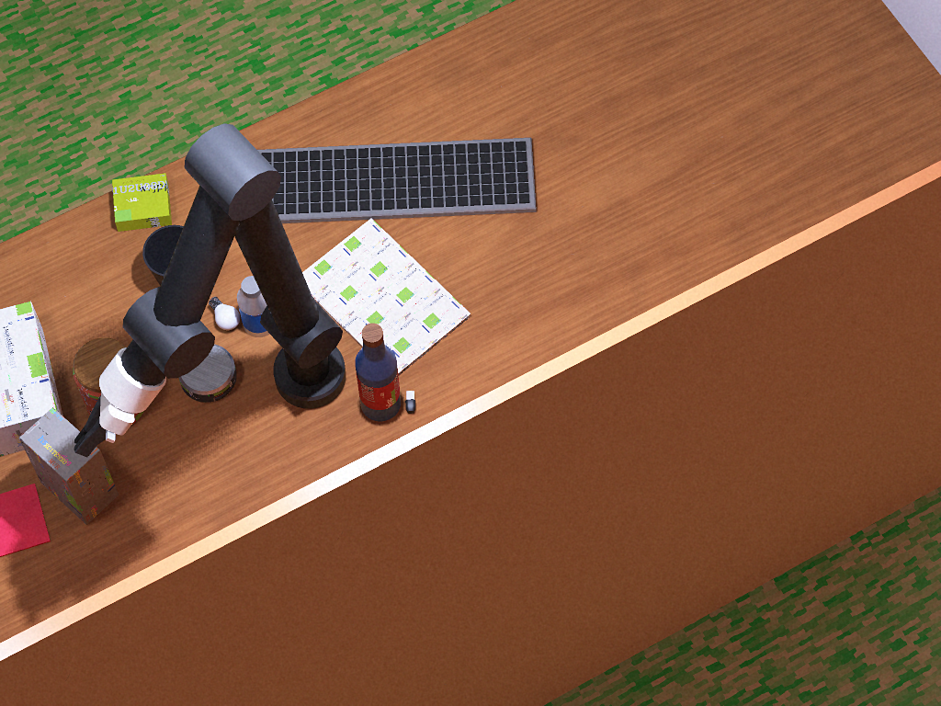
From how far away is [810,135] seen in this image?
3399mm

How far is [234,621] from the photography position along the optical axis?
110.94 inches

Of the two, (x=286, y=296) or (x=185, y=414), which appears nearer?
(x=286, y=296)

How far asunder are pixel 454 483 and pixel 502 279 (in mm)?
558

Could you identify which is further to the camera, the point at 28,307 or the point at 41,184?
the point at 41,184

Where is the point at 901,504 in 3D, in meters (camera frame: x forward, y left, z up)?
(4.091, -0.819, -0.287)

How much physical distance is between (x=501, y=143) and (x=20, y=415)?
2.814 feet

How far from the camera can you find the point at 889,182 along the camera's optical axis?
3360mm

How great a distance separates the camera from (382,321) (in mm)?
3252

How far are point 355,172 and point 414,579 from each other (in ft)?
2.259

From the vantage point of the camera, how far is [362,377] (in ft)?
10.072

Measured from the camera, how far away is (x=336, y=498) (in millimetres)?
2655

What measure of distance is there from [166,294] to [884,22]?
4.590ft

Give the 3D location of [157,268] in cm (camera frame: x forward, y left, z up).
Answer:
(327.6, 47.6, 12.8)

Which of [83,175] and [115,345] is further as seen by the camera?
[83,175]

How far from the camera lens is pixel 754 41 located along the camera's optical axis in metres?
3.479

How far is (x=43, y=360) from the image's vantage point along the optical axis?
3139mm
